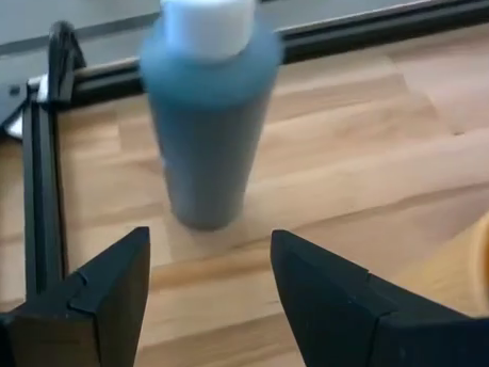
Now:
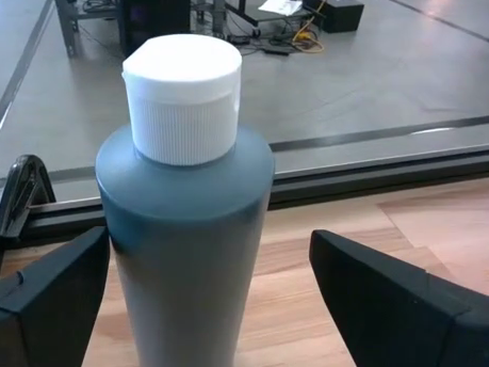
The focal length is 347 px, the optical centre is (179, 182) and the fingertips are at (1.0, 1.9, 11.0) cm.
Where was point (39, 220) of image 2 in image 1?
[83, 84]
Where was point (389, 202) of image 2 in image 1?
[399, 51]
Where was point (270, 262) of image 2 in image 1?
[285, 111]
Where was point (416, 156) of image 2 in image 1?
[427, 2]
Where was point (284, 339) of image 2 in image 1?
[289, 170]
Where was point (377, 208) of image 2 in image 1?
[387, 57]
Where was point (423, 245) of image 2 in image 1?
[420, 90]
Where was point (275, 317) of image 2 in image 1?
[284, 154]
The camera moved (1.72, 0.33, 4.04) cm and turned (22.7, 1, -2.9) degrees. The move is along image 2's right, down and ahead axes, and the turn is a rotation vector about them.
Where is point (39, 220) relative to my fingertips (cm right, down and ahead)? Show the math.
Same point in image 1: (83, 84)
Lens distortion: small
With the camera's turn undone = (83, 84) rotated by (-22.7, -1, 2.9) degrees = (81, 219)
Shift in x = 81 - 39 = 42 px
Pixels from centre = 81 - 179 = -98 px
Depth = (focal length * move right - pixels from centre * move ahead) / shift = (347 * 1.72 - (-98) * 4.04) / 42 = (596.84 - (-395.92)) / 42 = 992.76 / 42 = 23.6 cm
Right of the camera = (x - centre x) * depth / focal length = (39 - 179) * 23.6 / 347 = -9.5 cm
Down from the camera = (y - centre y) * depth / focal length = (220 - 182) * 23.6 / 347 = 2.6 cm
From the fingertips = (right, down, depth) - fingertips = (-9.5, 2.6, 23.6) - (1.0, 1.9, 11.0) = (-10.5, 0.7, 12.6) cm
Between the fingers? no
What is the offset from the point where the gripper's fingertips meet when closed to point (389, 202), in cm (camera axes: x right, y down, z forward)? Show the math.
Same point in image 1: (399, 51)
Lens distortion: small
With the camera's turn undone = (399, 51) rotated by (-22.7, -1, 2.9) degrees = (381, 205)
Shift in x = 381 - 389 = -8 px, too small to triangulate
Depth ≈ 26.7 cm
Right of the camera = (x - centre x) * depth / focal length = (389 - 179) * 26.7 / 347 = 16.2 cm
Down from the camera = (y - centre y) * depth / focal length = (202 - 182) * 26.7 / 347 = 1.5 cm
From the fingertips = (right, down, depth) - fingertips = (16.2, 1.5, 26.7) - (1.0, 1.9, 11.0) = (15.2, -0.4, 15.7) cm
Between the fingers? no
